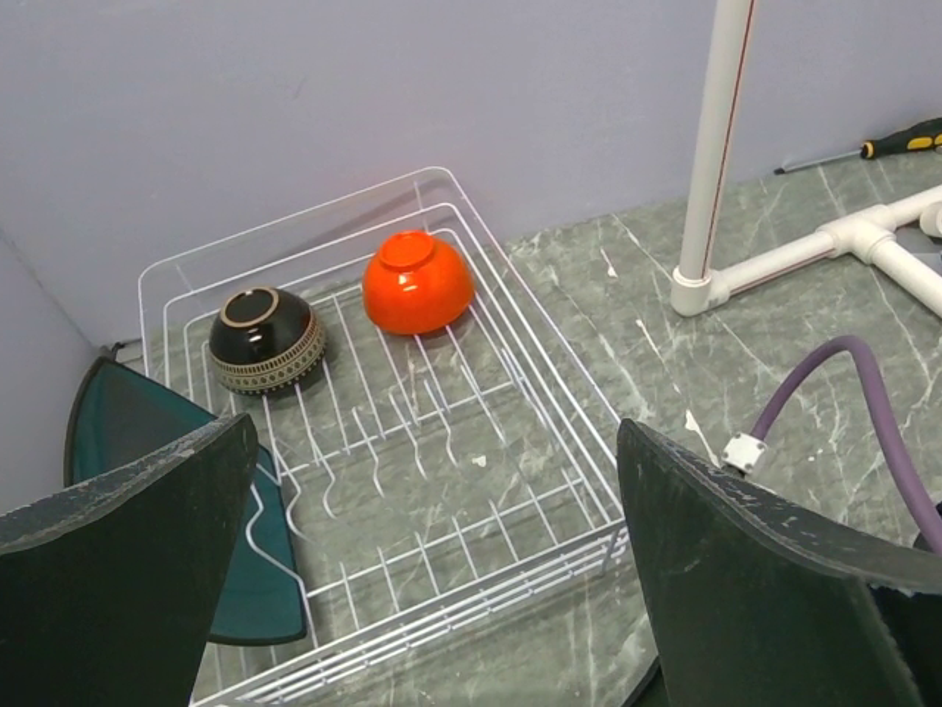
Straight-line from the fingertips, is the dark brown bowl at 268,338 at most 800mm away? yes
Look at the dark brown bowl at 268,338: is the orange bowl at 417,280 to its left or its right in the photo? right
